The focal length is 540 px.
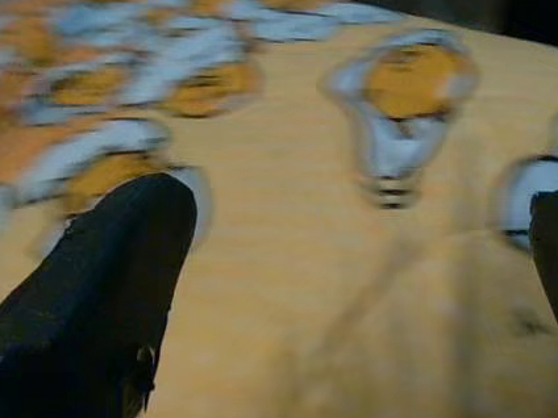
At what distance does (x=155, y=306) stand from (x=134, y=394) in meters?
0.013

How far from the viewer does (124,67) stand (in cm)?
71.8

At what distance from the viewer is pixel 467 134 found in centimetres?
41.2

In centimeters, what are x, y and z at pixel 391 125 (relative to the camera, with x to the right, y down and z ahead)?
(9.3, -6.9, 43.9)

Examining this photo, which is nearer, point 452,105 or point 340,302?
point 340,302

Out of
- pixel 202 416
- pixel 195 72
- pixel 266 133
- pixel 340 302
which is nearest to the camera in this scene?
pixel 202 416

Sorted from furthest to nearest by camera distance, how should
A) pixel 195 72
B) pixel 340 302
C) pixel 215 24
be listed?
pixel 215 24 → pixel 195 72 → pixel 340 302

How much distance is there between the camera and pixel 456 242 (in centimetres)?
34.8

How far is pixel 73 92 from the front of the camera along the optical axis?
0.677 meters

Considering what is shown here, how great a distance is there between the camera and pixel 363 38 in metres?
0.581

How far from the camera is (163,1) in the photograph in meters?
0.934

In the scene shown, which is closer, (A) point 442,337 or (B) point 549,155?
(A) point 442,337

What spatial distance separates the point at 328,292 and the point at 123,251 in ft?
0.866

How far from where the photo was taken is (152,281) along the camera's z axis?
0.083 metres

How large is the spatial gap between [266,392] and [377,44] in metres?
0.399

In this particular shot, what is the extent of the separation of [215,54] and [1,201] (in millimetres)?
299

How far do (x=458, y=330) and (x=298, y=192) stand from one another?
151 millimetres

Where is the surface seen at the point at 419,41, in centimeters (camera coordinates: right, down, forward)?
(14.5, -17.3, 54.0)

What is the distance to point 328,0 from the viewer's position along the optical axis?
73.1cm

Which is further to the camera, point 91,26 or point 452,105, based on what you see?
point 91,26

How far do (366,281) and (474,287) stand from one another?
68mm

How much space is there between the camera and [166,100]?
585 mm

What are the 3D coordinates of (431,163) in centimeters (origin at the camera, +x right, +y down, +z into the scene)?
(11.4, -3.3, 39.6)
